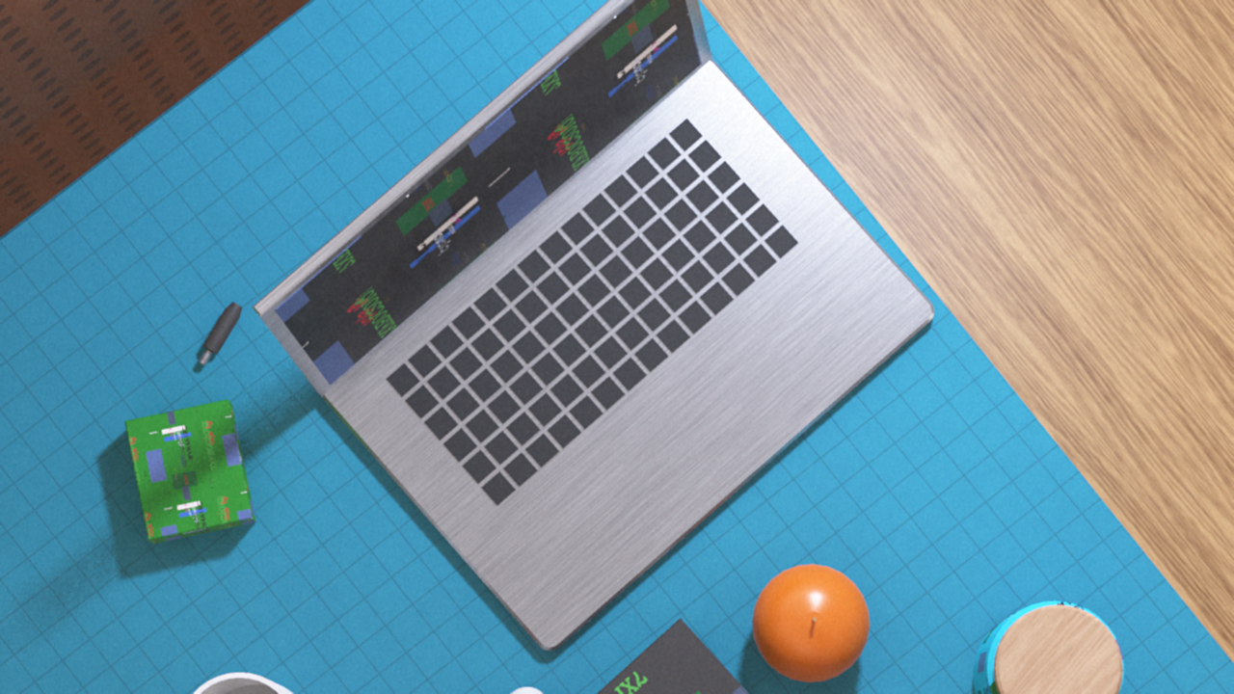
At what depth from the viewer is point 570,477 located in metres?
2.493

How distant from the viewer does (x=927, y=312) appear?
2507mm

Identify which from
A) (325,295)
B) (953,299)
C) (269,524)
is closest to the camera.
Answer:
(325,295)

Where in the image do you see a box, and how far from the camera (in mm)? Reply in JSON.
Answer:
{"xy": [190, 471], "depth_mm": 2473}

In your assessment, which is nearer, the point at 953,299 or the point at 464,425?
the point at 464,425

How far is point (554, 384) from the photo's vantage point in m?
2.501

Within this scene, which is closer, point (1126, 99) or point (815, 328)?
point (815, 328)

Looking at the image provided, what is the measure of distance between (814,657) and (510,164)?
1.206 feet

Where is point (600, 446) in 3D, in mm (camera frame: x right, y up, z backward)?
(-11, -65, -2495)

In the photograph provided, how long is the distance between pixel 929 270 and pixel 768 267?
807 millimetres

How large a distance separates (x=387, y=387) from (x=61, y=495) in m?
0.225

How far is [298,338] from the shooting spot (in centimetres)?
237.7

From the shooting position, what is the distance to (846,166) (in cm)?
331.0

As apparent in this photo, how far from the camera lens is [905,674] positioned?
8.165 feet

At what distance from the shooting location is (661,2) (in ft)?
7.776

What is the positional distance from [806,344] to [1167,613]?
29.4 centimetres

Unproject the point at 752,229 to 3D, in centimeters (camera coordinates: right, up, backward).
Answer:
(8.9, 7.7, -251.4)

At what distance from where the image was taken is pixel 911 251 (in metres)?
3.301
